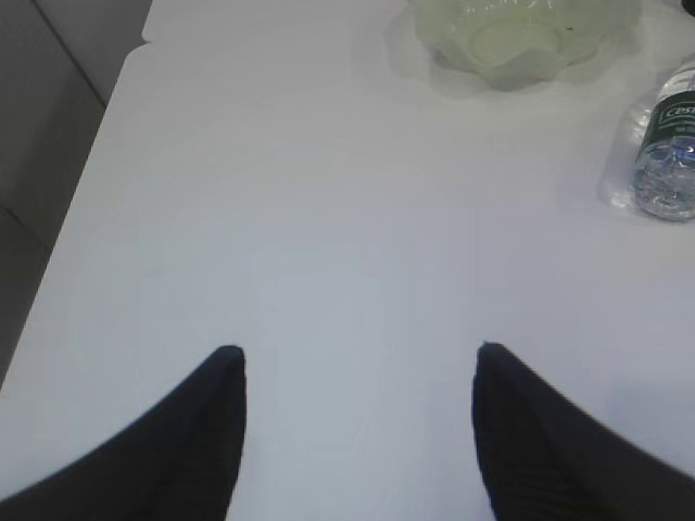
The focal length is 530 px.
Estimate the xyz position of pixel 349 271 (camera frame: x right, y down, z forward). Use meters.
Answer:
(0.000, 0.023, 0.426)

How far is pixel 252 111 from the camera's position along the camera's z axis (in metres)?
0.572

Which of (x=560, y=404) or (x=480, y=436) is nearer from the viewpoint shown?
(x=560, y=404)

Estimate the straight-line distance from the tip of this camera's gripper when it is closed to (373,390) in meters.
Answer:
0.253

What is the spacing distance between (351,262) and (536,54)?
0.249 m

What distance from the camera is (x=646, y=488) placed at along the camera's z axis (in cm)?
6.7

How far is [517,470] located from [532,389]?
0.046 feet

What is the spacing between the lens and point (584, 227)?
414 mm

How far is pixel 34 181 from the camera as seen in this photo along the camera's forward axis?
125.1 cm

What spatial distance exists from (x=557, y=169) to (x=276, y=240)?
0.246 metres

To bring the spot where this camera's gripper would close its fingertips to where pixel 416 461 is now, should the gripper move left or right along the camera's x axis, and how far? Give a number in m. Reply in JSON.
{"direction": "right", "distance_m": 0.040}

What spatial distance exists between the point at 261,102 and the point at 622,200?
0.366 metres

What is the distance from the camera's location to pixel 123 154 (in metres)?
0.563

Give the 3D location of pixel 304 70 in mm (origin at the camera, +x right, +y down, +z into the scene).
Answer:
(-50, -194, 603)

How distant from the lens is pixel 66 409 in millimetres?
395

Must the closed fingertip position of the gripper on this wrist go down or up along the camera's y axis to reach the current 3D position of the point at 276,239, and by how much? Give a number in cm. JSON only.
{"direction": "up", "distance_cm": 3.5}

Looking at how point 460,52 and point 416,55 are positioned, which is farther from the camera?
point 416,55

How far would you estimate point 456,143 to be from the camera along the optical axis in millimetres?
492

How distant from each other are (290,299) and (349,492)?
149 millimetres

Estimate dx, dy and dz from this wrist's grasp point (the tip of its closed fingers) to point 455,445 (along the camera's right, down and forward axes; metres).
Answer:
(0.064, 0.094, 0.213)

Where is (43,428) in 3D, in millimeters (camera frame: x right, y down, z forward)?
(-220, 134, 389)

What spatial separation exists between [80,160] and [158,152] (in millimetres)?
987

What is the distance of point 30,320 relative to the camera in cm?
45.0

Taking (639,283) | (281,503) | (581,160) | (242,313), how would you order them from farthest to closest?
(581,160)
(242,313)
(639,283)
(281,503)

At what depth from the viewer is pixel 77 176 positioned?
1388 millimetres

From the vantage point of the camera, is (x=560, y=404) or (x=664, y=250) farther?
(x=664, y=250)

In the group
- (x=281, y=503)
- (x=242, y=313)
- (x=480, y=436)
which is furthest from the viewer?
(x=242, y=313)
